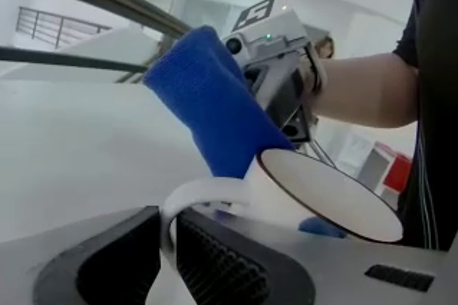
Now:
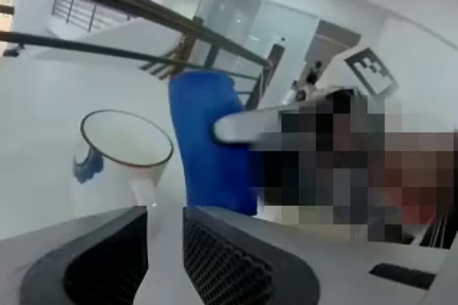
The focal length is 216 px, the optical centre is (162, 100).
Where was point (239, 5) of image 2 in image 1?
[207, 11]
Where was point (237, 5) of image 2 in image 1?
[206, 11]
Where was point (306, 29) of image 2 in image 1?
hidden
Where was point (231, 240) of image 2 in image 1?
on the gripper
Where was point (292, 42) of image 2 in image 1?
hidden
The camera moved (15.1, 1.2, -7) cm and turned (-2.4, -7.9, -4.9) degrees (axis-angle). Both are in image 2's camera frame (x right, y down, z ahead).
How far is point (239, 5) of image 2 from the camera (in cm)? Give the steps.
Same point in image 1: (207, 11)
Lens distortion: too large to triangulate
Estimated depth ≈ 482.5 cm
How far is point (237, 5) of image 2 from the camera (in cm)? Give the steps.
Same point in image 1: (206, 11)
Lens distortion: too large to triangulate
Estimated depth ≈ 484.8 cm
